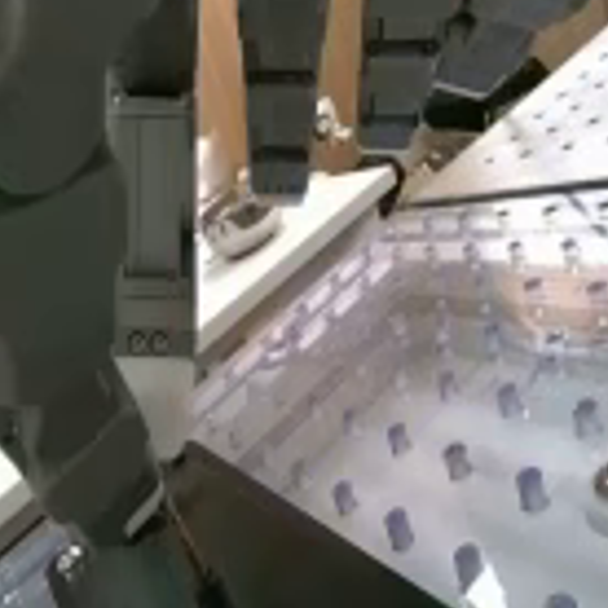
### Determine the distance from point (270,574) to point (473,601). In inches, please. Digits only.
2.0

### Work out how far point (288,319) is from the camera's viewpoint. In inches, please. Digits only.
12.8

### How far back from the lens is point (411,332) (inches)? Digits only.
9.9

